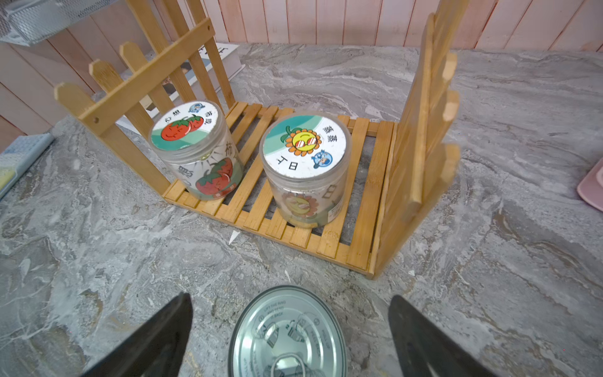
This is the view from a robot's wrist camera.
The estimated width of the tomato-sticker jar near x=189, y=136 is 7.7 centimeters.
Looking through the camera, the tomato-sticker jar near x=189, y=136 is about 21.9 centimeters away.
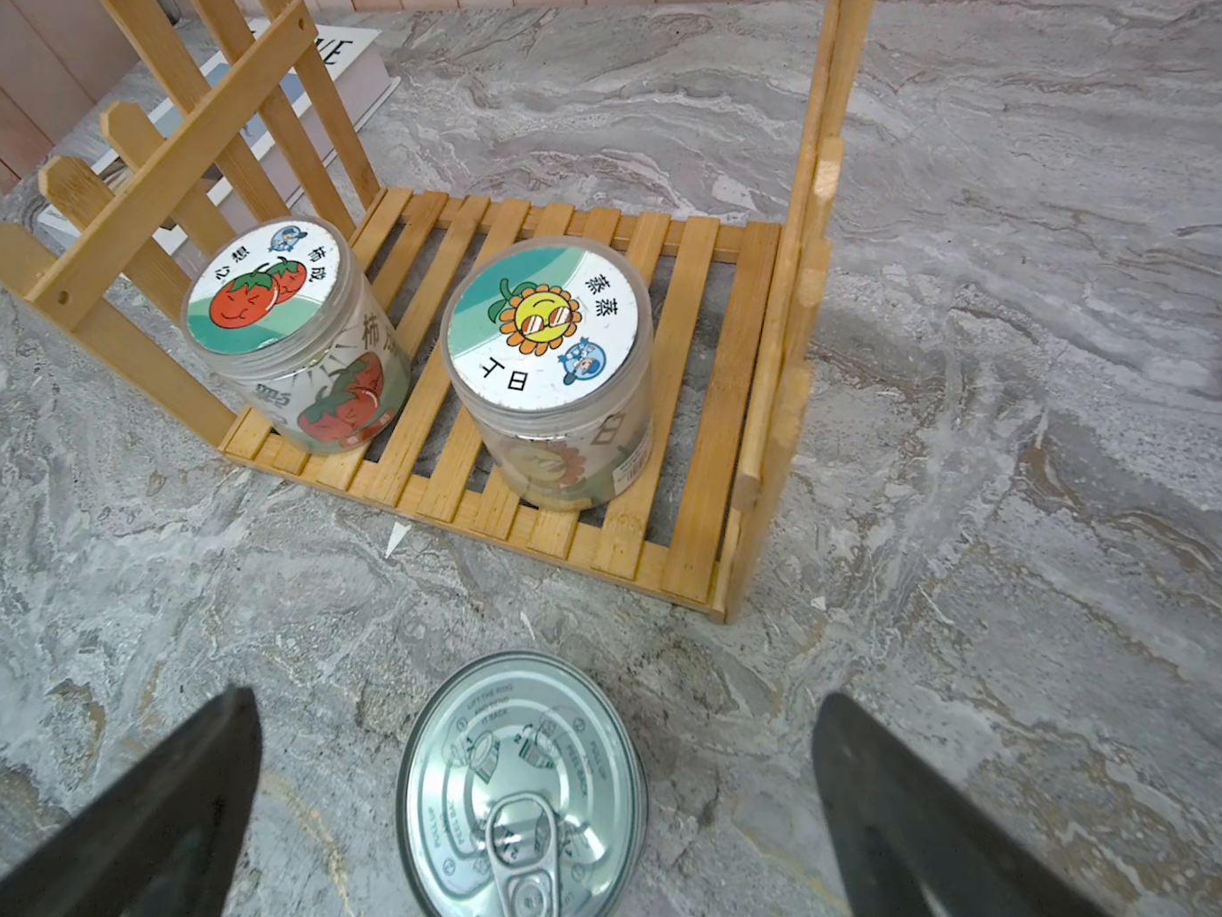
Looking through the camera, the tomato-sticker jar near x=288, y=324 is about 25.7 centimeters away.
